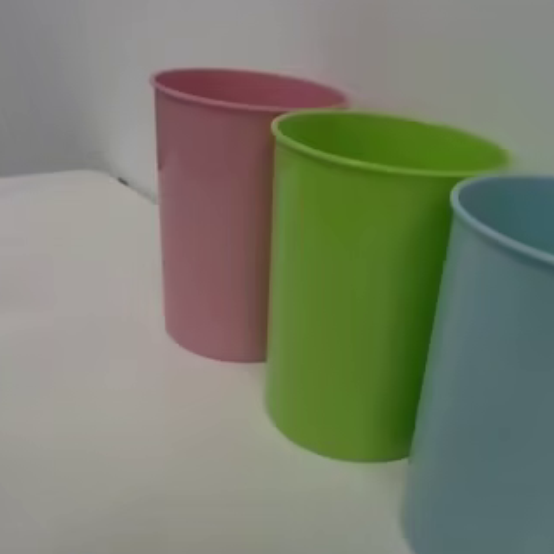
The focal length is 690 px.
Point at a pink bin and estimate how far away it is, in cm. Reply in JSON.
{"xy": [212, 146], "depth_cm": 51.3}
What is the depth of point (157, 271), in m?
0.75
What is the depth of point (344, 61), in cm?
61.0
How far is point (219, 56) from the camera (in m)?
0.74
